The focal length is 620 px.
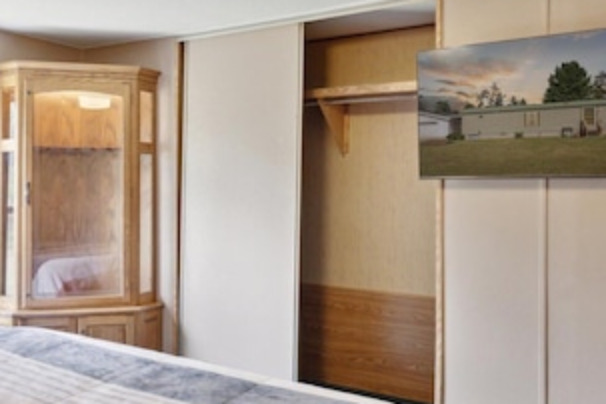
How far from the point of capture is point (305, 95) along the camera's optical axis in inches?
145

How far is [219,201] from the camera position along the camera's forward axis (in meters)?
3.68

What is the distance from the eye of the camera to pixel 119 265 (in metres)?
3.68

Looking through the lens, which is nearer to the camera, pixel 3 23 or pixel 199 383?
pixel 199 383

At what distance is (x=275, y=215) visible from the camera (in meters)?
3.51

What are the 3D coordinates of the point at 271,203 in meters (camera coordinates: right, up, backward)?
(-0.20, -0.01, -3.52)

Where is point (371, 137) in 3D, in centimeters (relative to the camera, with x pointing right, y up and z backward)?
(39, 39, -387)

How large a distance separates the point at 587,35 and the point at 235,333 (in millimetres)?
2318

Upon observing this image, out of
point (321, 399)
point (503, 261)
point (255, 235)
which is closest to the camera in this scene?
point (321, 399)

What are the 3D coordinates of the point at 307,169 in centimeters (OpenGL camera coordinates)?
(1, 21, -408)

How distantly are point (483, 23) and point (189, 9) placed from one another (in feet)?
4.71

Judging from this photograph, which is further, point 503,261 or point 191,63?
point 191,63

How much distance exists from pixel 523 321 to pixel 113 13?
99.8 inches

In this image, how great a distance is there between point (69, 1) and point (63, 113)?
769mm

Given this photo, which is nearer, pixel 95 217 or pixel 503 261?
pixel 503 261

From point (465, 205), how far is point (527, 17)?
33.9 inches

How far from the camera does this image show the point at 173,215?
3.81 metres

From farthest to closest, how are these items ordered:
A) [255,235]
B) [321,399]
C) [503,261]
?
[255,235], [503,261], [321,399]

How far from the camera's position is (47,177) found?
348 cm

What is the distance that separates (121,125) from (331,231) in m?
1.47

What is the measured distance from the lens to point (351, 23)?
11.6ft

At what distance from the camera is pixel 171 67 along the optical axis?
379 cm

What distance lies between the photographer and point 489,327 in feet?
9.68
